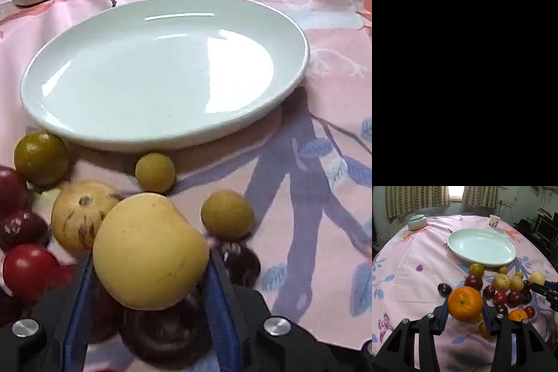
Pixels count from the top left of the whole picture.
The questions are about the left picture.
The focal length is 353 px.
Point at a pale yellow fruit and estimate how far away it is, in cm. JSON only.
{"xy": [150, 251], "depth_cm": 10.1}
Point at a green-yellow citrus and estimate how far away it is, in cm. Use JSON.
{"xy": [42, 159], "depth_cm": 22.9}
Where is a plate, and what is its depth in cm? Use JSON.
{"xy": [100, 136], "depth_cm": 21.9}
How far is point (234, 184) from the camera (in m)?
0.217
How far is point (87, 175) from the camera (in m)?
0.244
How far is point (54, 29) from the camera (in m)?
0.452
